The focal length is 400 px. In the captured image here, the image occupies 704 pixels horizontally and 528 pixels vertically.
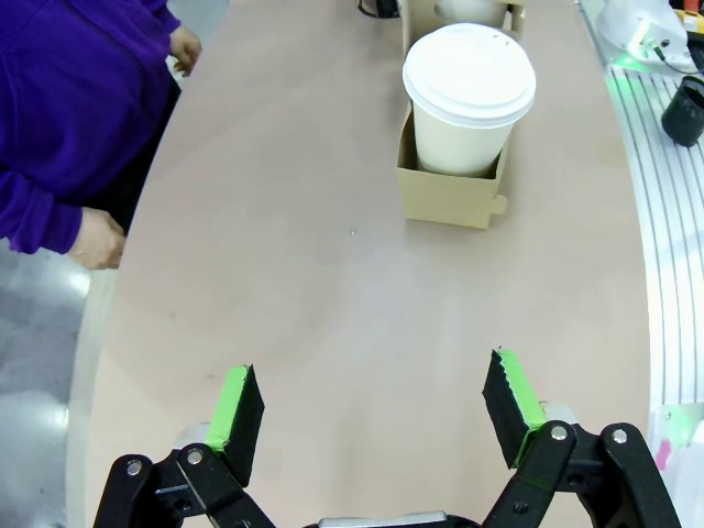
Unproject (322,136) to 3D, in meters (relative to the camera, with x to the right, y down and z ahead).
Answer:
(-0.035, -0.157, 0.454)

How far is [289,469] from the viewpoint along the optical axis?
34.2 centimetres

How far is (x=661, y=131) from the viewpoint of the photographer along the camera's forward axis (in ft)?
1.836

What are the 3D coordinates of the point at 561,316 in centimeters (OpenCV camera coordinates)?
(19.4, 4.3, 33.4)

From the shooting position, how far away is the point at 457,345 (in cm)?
34.8

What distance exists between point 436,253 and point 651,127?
1.890ft

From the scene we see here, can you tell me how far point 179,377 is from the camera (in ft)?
1.298

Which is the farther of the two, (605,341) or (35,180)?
(35,180)

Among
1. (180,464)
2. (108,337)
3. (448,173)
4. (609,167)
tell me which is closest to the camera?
(180,464)

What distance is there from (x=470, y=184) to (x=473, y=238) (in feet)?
0.253

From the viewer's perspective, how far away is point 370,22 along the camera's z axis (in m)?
0.511

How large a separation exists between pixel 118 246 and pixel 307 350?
380 mm

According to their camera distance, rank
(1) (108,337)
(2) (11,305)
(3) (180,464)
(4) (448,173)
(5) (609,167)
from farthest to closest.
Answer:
1. (2) (11,305)
2. (1) (108,337)
3. (5) (609,167)
4. (4) (448,173)
5. (3) (180,464)

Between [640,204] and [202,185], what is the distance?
0.661 meters

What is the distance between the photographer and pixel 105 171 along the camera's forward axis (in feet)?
1.742

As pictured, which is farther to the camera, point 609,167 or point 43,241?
point 43,241

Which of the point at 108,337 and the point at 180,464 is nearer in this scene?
the point at 180,464

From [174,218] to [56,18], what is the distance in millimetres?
346

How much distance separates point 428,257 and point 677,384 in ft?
1.344

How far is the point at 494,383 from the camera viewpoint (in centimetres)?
12.6

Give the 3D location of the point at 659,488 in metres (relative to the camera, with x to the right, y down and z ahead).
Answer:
(0.070, 0.050, 0.061)

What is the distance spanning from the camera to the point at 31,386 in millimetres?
1591

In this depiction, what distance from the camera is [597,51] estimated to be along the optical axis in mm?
656
